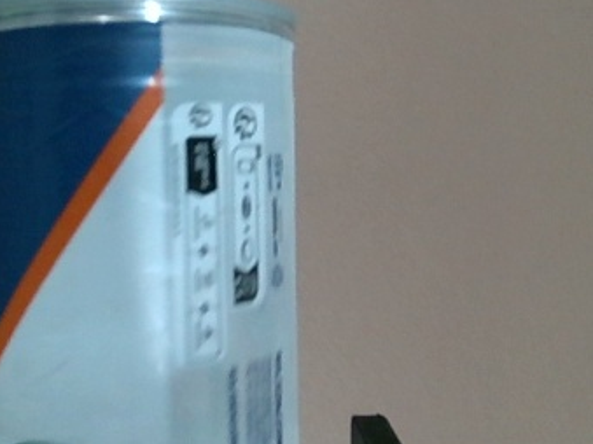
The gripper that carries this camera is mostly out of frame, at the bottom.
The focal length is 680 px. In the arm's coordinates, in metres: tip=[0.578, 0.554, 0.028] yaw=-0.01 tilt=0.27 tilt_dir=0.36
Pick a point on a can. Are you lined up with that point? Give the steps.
Can: pixel (121, 137)
Going straight down, the gripper lands at: (153, 430)
Error right in the picture ≈ -0.013 m
Error up in the picture ≈ 0.069 m
Picture right, in the arm's axes = (cos(yaw), sin(yaw)) = (cos(-0.01), sin(-0.01)) = (1.000, -0.010)
Picture up, in the arm's axes = (-sin(yaw), cos(yaw)) = (0.010, 1.000)
Move = error right * picture right + error up * picture up = -0.013 * (1.000, -0.010) + 0.069 * (0.010, 1.000) = (-0.012, 0.069) m
Target = tip + move = (0.578, 0.554) + (-0.012, 0.069) = (0.566, 0.623) m
Length of the move = sqrt((-0.012)^2 + 0.069^2) = 0.070 m
Lined up (within 0.02 m)? 0.070 >= 0.02, so no
